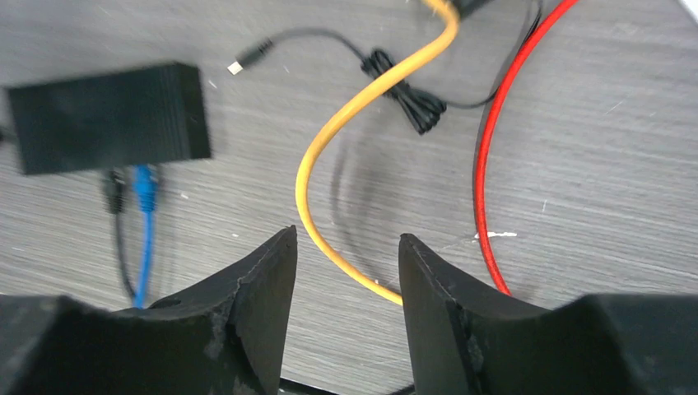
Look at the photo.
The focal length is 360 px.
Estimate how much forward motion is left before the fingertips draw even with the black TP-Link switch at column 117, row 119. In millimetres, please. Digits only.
111

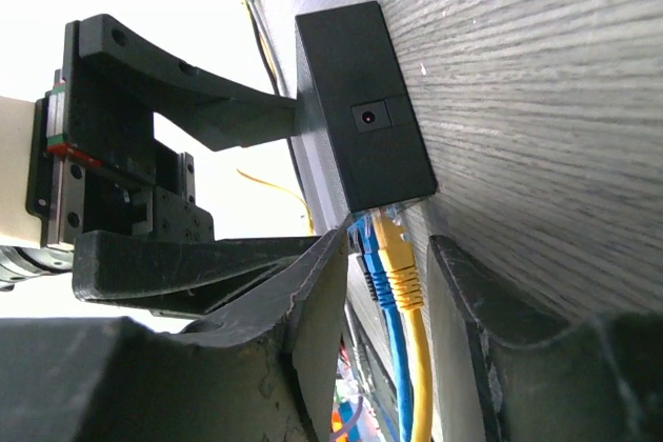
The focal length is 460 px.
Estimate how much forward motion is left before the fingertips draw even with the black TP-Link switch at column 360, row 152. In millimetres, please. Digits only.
16

